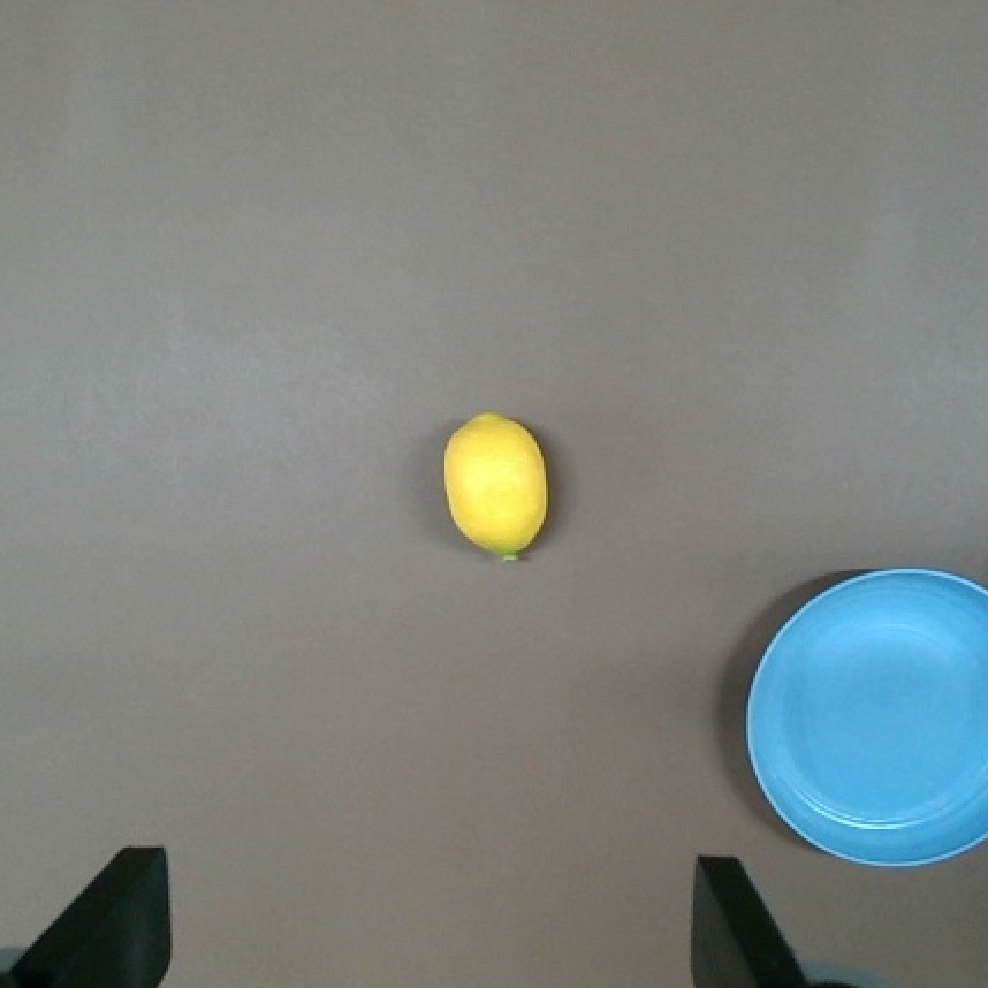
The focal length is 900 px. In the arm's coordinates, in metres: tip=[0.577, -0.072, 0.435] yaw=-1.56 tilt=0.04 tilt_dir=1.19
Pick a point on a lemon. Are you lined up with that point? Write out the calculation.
Lemon: at (496, 484)
Where the gripper would land: (500, 607)
Gap right in the picture ≈ 0.001 m
Gap up in the picture ≈ 0.082 m
Picture right, in the arm's axes = (cos(yaw), sin(yaw)) = (cos(-1.56), sin(-1.56)) = (0.011, -1.000)
Picture up, in the arm's axes = (-sin(yaw), cos(yaw)) = (1.000, 0.011)
Move = gap right × picture right + gap up × picture up = 0.001 × (0.011, -1.000) + 0.082 × (1.000, 0.011) = (0.082, 0.000) m
Target = tip + move = (0.577, -0.072) + (0.082, 0.000) = (0.659, -0.072) m
Distance to move = √(0.082² + 0.000²) = 0.082 m
Lined up (within 0.02 m)? 0.082 ≥ 0.02, so no
